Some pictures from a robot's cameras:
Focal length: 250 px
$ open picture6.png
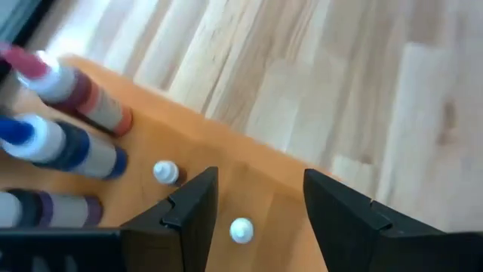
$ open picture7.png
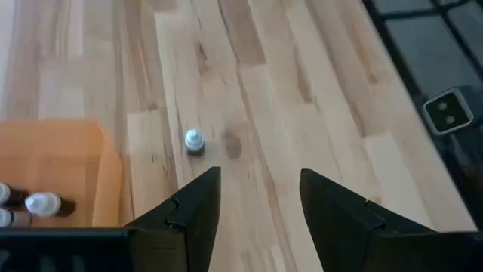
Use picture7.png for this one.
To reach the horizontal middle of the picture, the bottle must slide right.
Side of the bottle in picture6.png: left.
